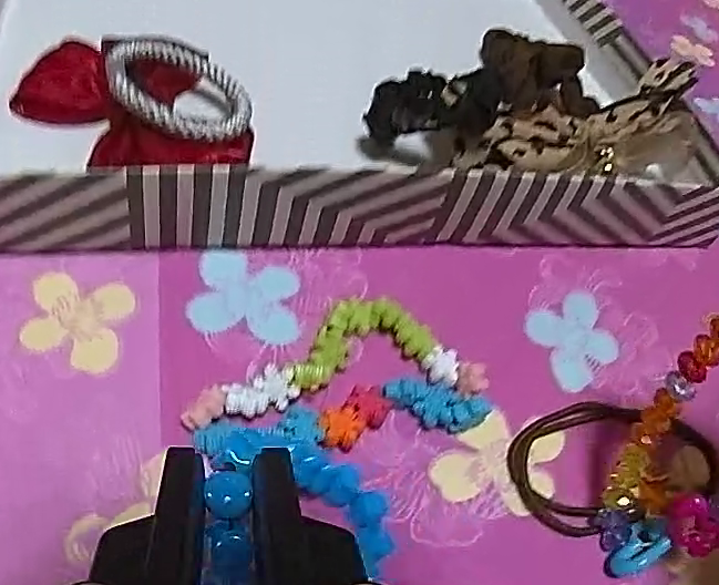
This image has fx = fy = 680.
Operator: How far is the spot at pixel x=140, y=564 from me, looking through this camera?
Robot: The spot at pixel x=140, y=564 sits about 0.083 metres away.
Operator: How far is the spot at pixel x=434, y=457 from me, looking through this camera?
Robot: The spot at pixel x=434, y=457 sits about 0.189 metres away.
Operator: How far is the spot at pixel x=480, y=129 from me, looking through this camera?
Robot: The spot at pixel x=480, y=129 sits about 0.245 metres away.
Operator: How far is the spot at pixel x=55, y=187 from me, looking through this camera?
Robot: The spot at pixel x=55, y=187 sits about 0.179 metres away.
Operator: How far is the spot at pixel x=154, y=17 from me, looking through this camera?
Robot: The spot at pixel x=154, y=17 sits about 0.300 metres away.
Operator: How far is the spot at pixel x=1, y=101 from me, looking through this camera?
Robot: The spot at pixel x=1, y=101 sits about 0.244 metres away.
